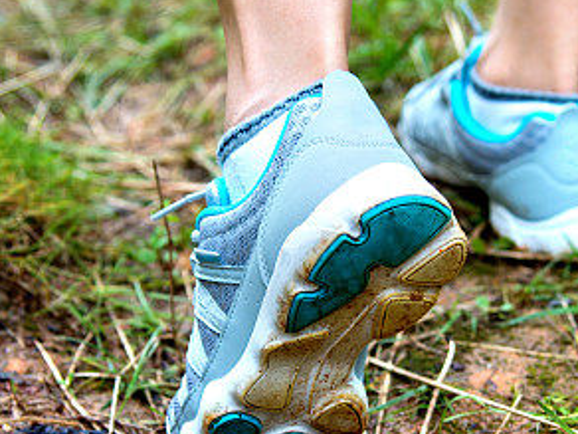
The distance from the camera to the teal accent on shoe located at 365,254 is 21.5 in.
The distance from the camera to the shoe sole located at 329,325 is 22.5 in.
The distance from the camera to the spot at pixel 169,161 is 37.8 in.
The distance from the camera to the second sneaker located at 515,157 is 32.6 in.
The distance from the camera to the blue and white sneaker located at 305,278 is 21.6 in.
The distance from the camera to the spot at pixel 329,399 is 23.8 in.
